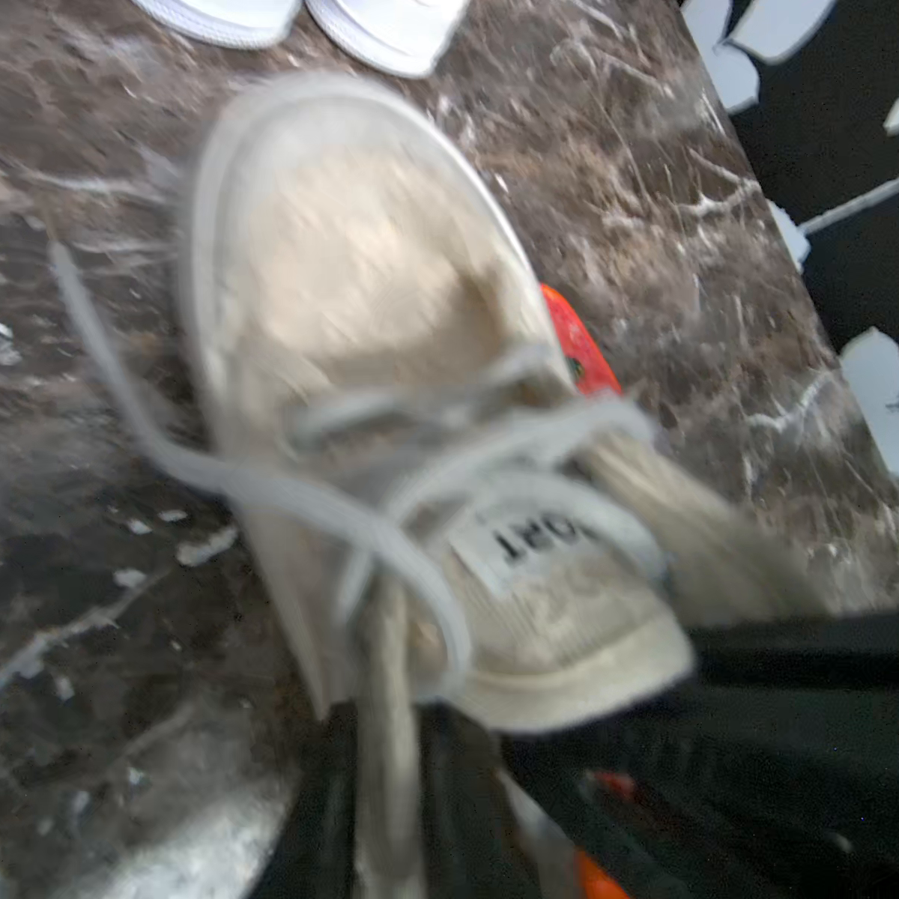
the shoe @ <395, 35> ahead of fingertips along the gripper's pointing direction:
8.7 in
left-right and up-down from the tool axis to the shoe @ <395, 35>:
Right 0.3 in, up 5.4 in
